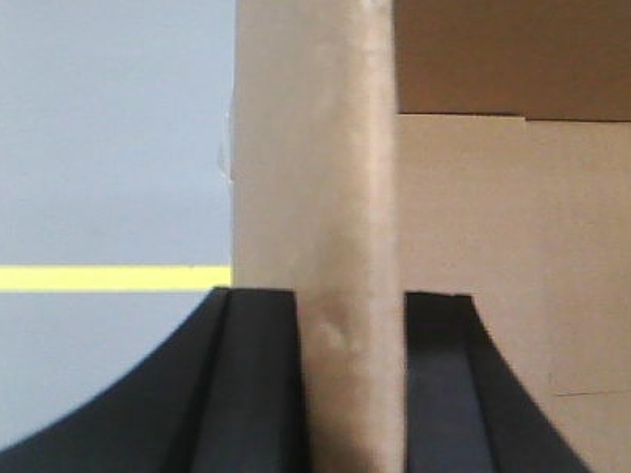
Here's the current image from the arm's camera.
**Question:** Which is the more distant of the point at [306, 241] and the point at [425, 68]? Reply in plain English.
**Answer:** Of the point at [306, 241] and the point at [425, 68], the one with the larger depth is the point at [425, 68].

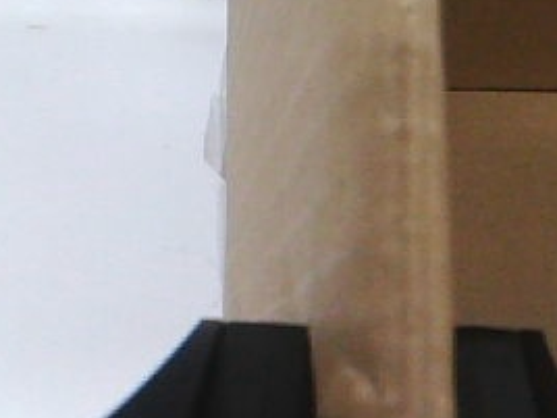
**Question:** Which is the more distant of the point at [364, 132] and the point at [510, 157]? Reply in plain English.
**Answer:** Of the point at [364, 132] and the point at [510, 157], the one with the larger depth is the point at [510, 157].

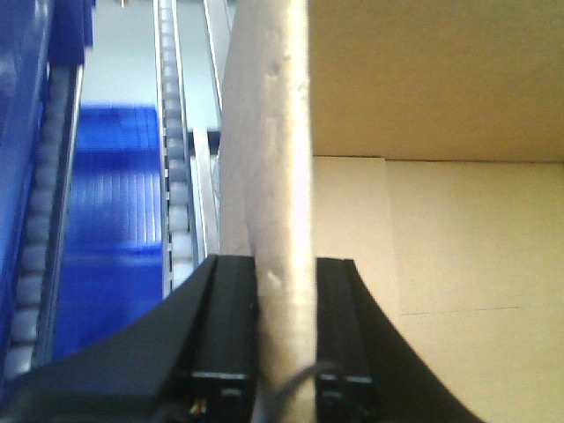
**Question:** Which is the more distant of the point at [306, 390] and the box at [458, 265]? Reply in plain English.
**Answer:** Of the point at [306, 390] and the box at [458, 265], the one with the larger depth is the box at [458, 265].

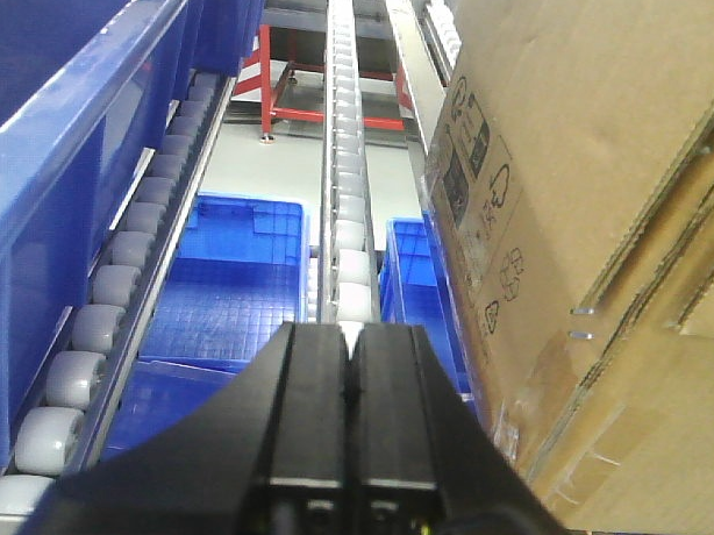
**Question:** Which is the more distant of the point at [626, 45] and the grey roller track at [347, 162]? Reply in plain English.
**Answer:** Of the point at [626, 45] and the grey roller track at [347, 162], the one with the larger depth is the grey roller track at [347, 162].

